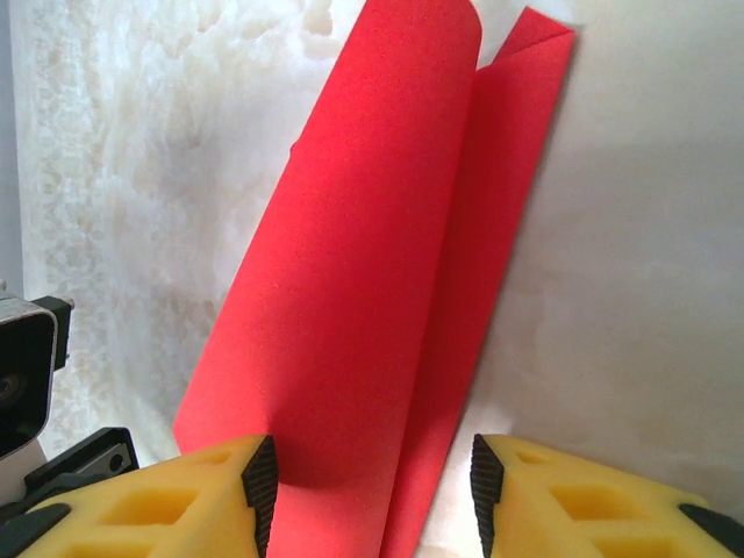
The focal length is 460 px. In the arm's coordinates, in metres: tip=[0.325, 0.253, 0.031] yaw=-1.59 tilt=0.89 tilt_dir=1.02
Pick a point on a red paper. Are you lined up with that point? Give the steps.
Red paper: at (323, 334)
Spot straight below the gripper: (397, 447)
Error right in the image ≈ -0.007 m
Error up in the image ≈ 0.025 m
Image right, in the arm's axes = (cos(yaw), sin(yaw)) = (cos(-1.59), sin(-1.59)) = (-0.019, -1.000)
Image up, in the arm's axes = (-sin(yaw), cos(yaw)) = (1.000, -0.019)
Move = error right × image right + error up × image up = -0.007 × (-0.019, -1.000) + 0.025 × (1.000, -0.019) = (0.025, 0.007) m
Goal = tip + move = (0.325, 0.253) + (0.025, 0.007) = (0.350, 0.260) m
Distance to move = √(0.025² + 0.007²) = 0.026 m
Lined up (within 0.02 m)? 0.026 ≥ 0.02, so no
